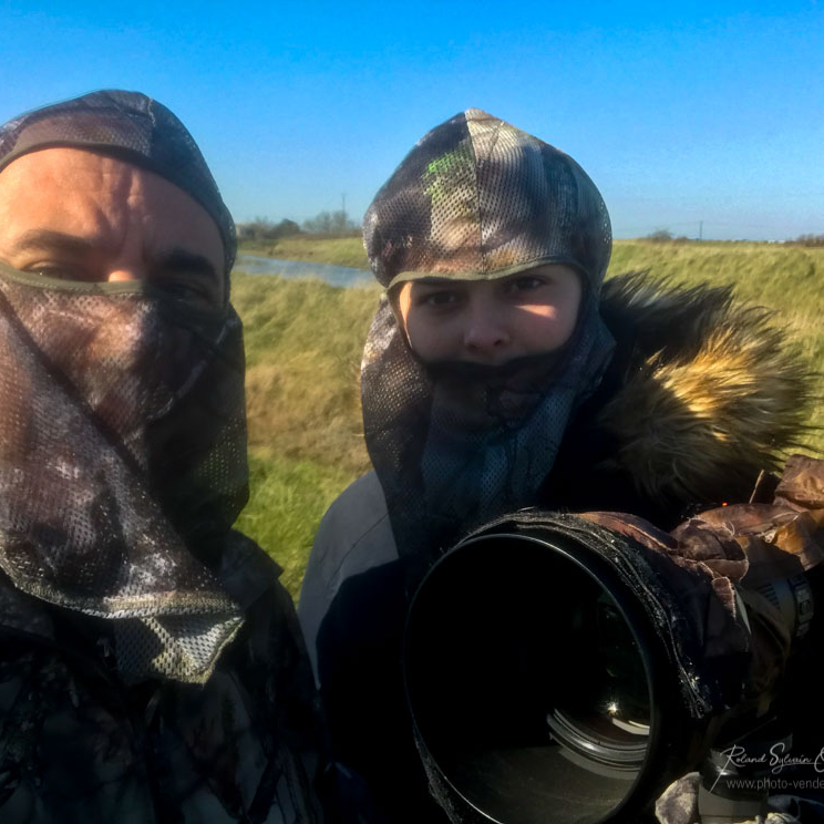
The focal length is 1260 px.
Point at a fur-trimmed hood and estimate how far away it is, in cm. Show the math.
Pixel: (681, 403)
Endpoints: (582, 507), (770, 312)
Size in pixels = √((770 − 582)² + (507 − 312)²) = 271 px
True size ≈ 21.7 cm
Depth = focal length × true size ÷ size in pixels = 1260 × 21.7 ÷ 271 = 100.9 cm
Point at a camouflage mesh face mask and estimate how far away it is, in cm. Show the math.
Pixel: (84, 407)
Endpoints: (18, 119), (151, 672)
Size in pixels = √((151 − 18)² + (672 − 119)²) = 569 px
True size ≈ 41.2 cm
Depth = focal length × true size ÷ size in pixels = 1260 × 41.2 ÷ 569 = 91.2 cm
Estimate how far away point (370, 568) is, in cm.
123.1
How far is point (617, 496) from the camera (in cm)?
101.1
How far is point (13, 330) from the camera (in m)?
0.906
